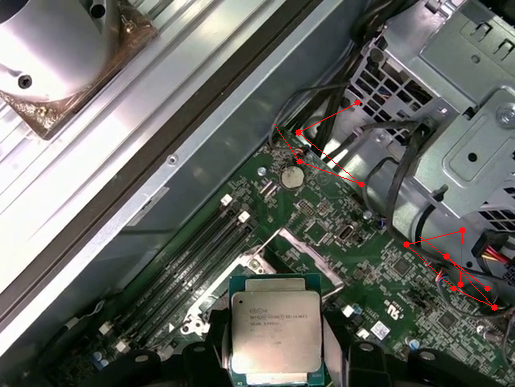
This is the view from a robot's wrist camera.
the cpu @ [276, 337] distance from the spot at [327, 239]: 14.7 centimeters
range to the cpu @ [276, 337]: 14.6 centimeters
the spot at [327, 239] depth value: 28.0 centimeters
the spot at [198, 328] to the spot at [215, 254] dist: 6.4 centimeters
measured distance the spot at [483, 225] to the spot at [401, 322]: 12.0 centimeters
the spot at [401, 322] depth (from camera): 27.2 centimeters
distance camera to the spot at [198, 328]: 27.2 centimeters
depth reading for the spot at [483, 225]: 29.2 centimeters
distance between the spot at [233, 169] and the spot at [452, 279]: 21.4 centimeters
